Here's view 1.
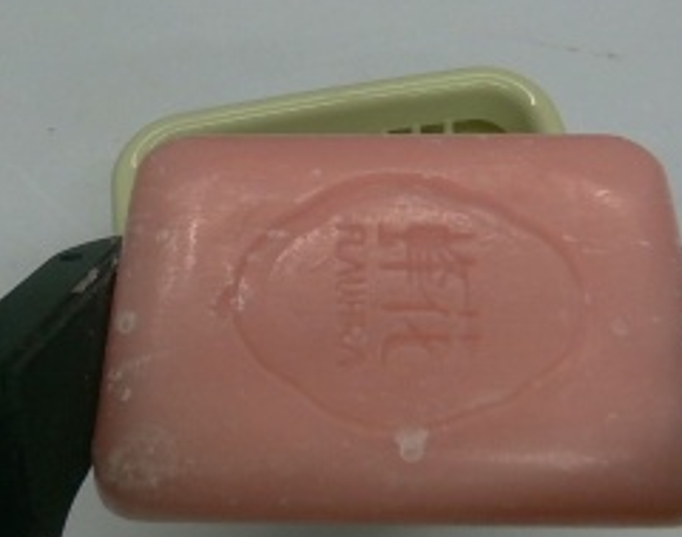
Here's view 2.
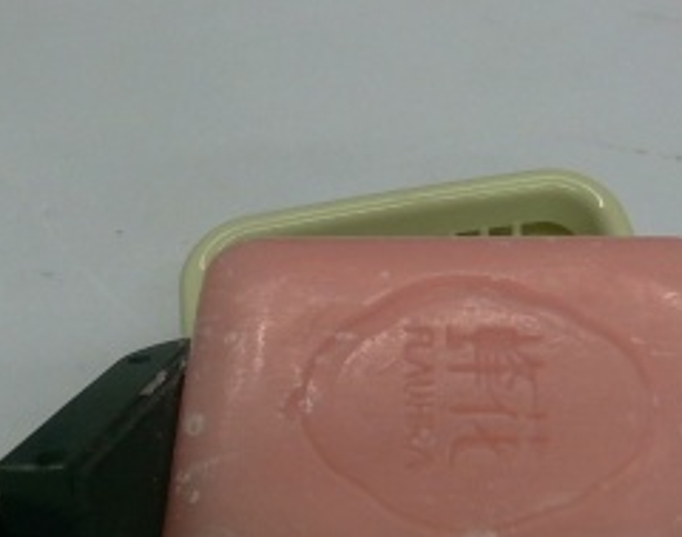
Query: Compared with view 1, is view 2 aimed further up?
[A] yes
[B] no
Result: A
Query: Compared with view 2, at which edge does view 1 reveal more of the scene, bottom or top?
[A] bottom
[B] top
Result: A
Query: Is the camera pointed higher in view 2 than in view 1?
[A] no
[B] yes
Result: B
